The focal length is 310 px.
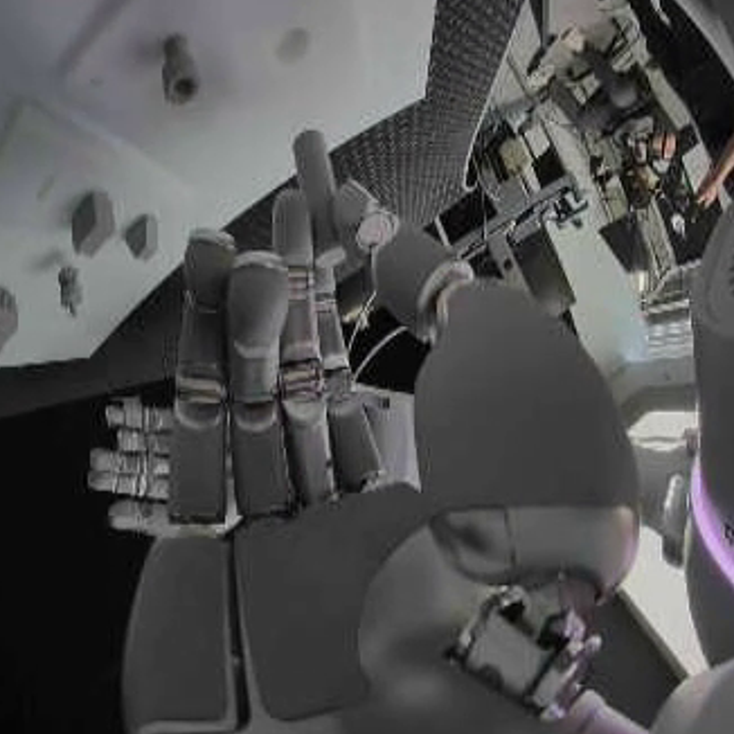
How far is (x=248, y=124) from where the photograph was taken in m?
0.133

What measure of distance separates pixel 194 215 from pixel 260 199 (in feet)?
0.182

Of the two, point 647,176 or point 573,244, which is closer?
point 647,176

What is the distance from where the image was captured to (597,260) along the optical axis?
2839 millimetres

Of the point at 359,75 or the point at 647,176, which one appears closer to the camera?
the point at 359,75

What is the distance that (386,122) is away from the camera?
20.6cm

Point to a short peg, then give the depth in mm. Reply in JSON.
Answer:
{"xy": [181, 68], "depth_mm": 69}

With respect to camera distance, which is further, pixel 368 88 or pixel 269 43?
pixel 368 88

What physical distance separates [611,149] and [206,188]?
3.258 metres

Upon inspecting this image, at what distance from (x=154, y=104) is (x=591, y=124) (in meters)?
2.771

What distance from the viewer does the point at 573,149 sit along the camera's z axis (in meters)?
2.119

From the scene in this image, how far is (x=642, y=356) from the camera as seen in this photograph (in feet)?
9.430

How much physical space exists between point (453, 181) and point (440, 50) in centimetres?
29.5

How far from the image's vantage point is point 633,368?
297.1 cm

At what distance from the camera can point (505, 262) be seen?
3.701ft

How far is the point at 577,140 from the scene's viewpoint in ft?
6.794

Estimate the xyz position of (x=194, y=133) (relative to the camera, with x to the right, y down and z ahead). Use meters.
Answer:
(-0.088, -0.089, 0.116)

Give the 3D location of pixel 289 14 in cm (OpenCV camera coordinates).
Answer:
(-3.5, -11.2, 8.4)
